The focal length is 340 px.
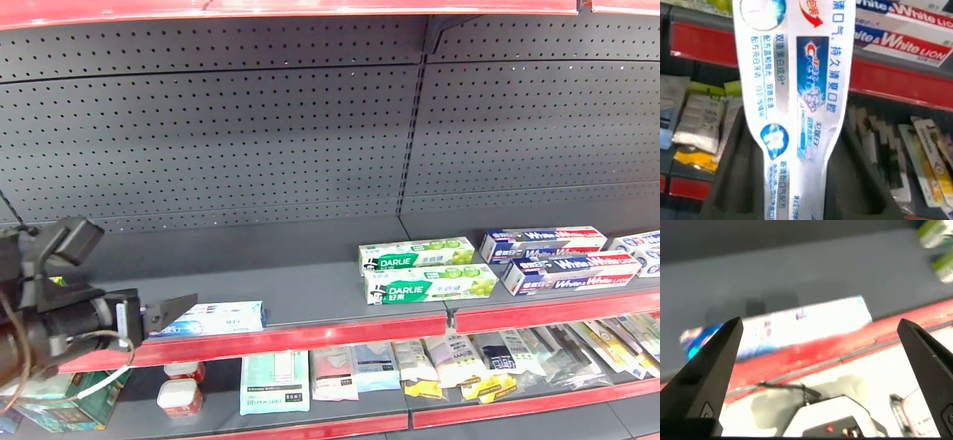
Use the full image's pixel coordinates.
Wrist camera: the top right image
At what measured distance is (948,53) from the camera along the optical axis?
1.529 ft

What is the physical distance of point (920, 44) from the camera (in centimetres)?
45.4

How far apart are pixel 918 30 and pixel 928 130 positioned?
565 mm

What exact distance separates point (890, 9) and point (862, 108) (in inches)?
20.24

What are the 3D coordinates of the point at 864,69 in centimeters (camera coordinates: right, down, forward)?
(6.9, -5.0, 44.8)

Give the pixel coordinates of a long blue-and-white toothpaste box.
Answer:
(787,60)

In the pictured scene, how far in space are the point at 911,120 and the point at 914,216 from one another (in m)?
0.260

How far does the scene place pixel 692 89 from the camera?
2.719 feet

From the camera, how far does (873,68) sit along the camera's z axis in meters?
0.450

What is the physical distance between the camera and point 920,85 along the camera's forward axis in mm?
472

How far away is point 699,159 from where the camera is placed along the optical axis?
0.734 m

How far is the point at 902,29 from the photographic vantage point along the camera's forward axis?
1.435 feet

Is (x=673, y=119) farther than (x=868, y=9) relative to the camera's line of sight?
Yes

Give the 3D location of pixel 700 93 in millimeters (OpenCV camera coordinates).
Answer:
(-268, -40, 835)

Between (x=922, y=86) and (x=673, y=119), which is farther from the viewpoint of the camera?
(x=673, y=119)

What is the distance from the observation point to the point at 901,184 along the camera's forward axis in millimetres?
821

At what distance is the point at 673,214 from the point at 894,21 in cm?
88.9

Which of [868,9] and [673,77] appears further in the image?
[673,77]
